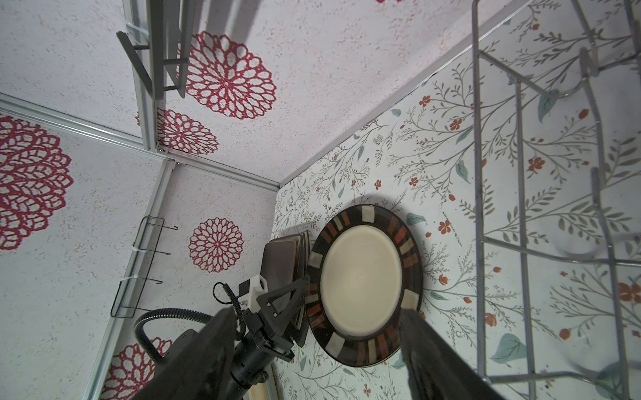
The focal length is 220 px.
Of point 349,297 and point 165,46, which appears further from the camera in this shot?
point 349,297

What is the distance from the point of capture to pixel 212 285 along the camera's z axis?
0.717 meters

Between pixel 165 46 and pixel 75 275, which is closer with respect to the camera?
pixel 165 46

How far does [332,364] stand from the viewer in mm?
395

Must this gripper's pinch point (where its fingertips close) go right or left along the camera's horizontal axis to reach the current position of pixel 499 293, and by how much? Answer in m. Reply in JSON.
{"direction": "right", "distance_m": 0.183}

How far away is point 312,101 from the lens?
504 mm

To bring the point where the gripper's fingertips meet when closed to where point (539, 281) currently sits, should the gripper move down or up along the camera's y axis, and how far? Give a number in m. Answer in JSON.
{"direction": "down", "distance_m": 0.023}

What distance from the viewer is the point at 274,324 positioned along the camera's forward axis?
32.5 centimetres

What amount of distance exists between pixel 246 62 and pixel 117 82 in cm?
30.7

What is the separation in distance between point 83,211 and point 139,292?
9.91 inches

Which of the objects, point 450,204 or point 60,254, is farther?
point 60,254

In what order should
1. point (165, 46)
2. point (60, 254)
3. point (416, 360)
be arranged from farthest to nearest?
point (60, 254) → point (165, 46) → point (416, 360)

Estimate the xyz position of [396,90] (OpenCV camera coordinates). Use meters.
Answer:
(0.156, -0.197, 0.449)

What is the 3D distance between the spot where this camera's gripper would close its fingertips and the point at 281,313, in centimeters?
28.0

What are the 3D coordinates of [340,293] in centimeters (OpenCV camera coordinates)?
(3.8, 16.3, 39.5)

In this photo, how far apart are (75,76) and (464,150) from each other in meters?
0.763

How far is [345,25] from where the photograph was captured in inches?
14.06

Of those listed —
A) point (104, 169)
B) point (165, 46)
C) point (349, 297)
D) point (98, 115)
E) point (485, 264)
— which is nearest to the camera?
point (485, 264)

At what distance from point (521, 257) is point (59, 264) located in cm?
90.0

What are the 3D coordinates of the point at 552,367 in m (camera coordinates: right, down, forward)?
(0.193, 0.134, 0.185)

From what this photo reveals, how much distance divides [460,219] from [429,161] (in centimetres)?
9.4

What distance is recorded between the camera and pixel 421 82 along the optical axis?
38.8cm

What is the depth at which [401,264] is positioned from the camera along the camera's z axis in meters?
0.314

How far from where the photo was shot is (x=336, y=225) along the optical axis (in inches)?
17.01

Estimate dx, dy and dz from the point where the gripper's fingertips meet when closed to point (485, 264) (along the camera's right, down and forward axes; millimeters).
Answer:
(180, 20, 146)

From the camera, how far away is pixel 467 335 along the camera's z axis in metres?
0.239

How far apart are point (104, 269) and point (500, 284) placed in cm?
83.5
